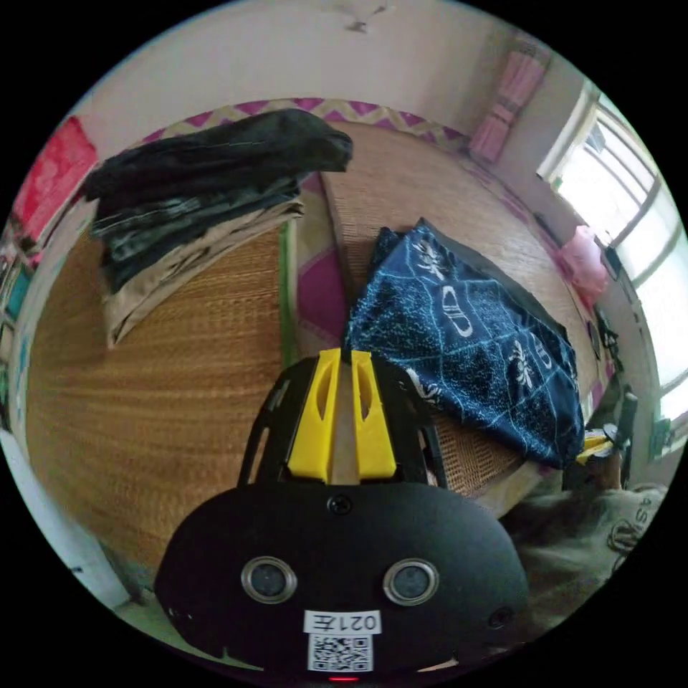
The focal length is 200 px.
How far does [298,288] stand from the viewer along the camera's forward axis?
1.165 feet

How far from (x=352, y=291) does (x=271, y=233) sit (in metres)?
0.209

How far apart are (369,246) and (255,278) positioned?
24.5 centimetres

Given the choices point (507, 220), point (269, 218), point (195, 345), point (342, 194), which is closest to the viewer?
point (195, 345)

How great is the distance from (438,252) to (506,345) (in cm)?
24.5

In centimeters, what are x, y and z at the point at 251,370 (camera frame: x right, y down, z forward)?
(-13.8, 3.0, 26.8)

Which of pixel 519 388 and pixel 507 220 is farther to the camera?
pixel 507 220

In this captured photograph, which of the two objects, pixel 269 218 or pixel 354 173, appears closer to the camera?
pixel 269 218

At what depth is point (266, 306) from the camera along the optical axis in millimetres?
305

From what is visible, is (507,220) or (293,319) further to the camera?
(507,220)

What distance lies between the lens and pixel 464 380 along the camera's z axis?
28.4 cm

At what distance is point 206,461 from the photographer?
21.3cm

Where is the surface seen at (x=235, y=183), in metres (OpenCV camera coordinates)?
(-0.191, -0.280, 0.239)

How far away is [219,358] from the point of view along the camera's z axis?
0.266 m

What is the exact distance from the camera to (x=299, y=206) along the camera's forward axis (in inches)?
14.75

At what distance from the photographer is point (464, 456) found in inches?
11.07

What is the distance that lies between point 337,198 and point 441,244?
0.300 m

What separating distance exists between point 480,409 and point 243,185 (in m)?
0.548

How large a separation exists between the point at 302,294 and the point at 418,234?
11.43 inches

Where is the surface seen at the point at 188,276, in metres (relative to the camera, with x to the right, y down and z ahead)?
(-0.298, -0.136, 0.291)

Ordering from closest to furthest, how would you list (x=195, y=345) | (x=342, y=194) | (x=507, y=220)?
(x=195, y=345) < (x=342, y=194) < (x=507, y=220)

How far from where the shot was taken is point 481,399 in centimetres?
28.2

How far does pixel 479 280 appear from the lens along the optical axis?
402mm
